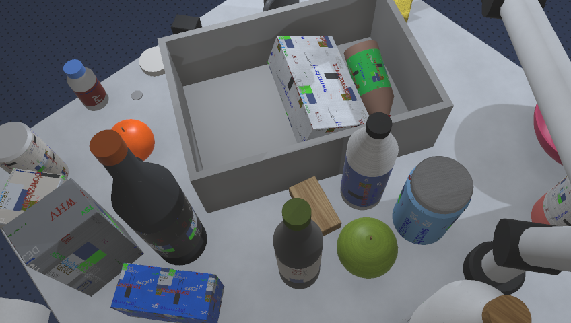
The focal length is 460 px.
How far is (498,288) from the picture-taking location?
61.4 cm

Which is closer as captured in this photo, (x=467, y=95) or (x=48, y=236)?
(x=48, y=236)

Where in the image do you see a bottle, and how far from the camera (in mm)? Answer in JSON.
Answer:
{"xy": [370, 77], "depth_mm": 739}

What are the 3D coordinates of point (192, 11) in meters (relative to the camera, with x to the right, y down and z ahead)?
(-0.402, -0.653, 1.998)

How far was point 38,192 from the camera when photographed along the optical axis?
2.011 feet

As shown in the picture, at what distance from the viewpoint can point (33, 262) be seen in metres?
0.51

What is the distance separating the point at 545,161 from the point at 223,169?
512mm

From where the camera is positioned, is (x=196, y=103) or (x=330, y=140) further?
(x=196, y=103)

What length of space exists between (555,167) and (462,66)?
23.2cm

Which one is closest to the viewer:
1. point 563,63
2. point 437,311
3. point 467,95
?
point 437,311

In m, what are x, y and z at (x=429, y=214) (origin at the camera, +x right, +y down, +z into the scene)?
(0.181, 0.066, 0.577)

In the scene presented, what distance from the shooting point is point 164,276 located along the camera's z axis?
59.8 centimetres

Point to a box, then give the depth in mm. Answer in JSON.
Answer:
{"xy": [315, 86], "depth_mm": 715}

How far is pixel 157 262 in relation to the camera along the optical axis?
0.68 meters

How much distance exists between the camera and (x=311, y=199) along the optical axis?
69.5cm

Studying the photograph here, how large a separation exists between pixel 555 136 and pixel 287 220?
0.27 m

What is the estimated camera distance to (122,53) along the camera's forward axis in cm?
190.4

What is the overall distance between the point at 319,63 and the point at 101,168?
0.40m

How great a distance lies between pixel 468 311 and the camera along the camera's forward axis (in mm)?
371
